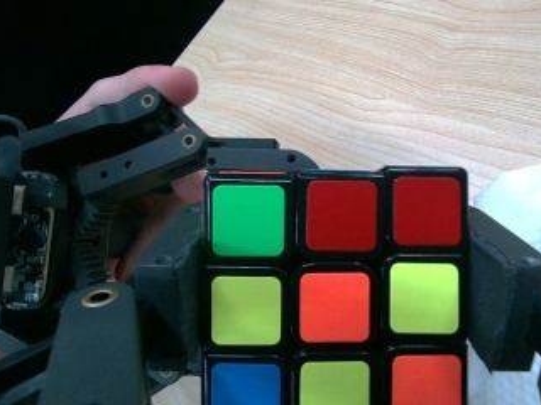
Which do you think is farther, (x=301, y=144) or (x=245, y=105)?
(x=245, y=105)

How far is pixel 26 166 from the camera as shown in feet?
0.438

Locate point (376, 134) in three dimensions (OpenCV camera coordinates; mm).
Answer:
(70, -45, 238)

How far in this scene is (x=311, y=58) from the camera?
314 mm

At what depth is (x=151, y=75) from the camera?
0.455ft

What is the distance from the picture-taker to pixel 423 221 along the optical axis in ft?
0.269

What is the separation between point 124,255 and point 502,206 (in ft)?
0.605

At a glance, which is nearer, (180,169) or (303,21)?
(180,169)

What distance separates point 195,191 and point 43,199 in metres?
0.053

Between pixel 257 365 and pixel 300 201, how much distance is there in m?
0.038

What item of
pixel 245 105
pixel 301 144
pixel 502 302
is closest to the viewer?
pixel 502 302

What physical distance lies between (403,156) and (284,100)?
0.418ft

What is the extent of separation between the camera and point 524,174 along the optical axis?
0.174 m

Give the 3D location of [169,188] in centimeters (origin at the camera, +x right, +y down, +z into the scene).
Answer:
(-4.6, -0.7, 17.2)

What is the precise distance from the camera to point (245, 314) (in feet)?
0.268

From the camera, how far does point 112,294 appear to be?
0.069m

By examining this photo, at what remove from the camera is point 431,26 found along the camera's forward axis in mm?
252

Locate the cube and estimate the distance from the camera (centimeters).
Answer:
[335, 286], 8.1 centimeters
